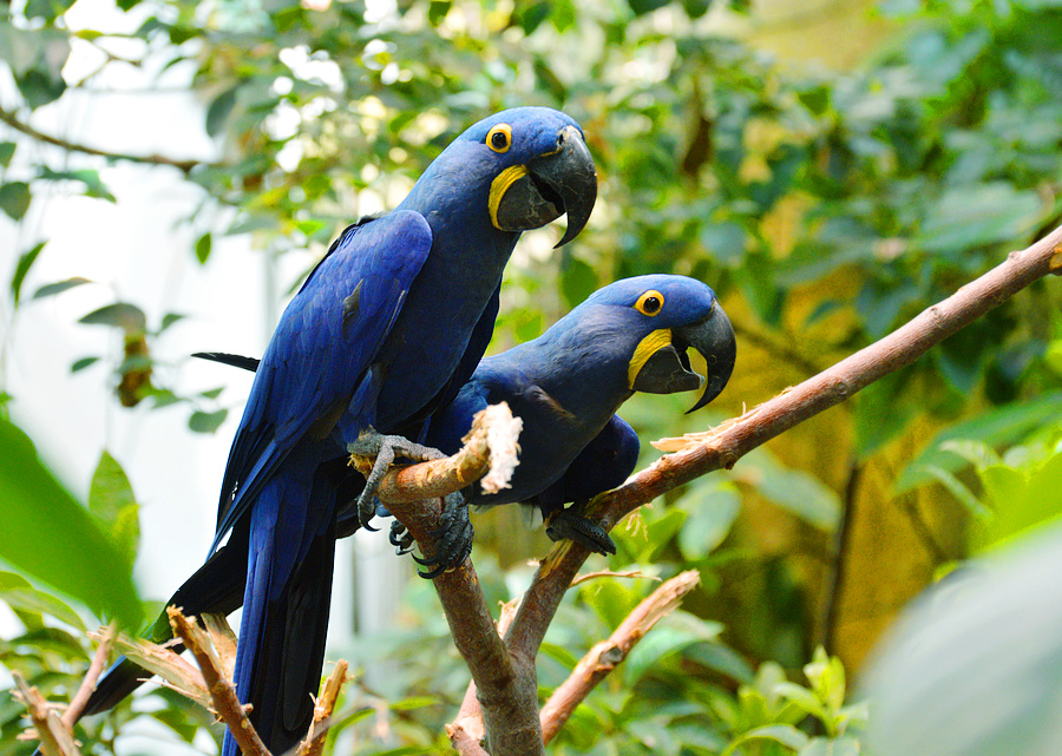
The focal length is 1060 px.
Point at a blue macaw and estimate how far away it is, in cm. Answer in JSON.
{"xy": [584, 393], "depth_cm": 101.0}
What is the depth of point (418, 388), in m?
0.995
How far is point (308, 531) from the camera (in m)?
1.018
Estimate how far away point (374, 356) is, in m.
0.972
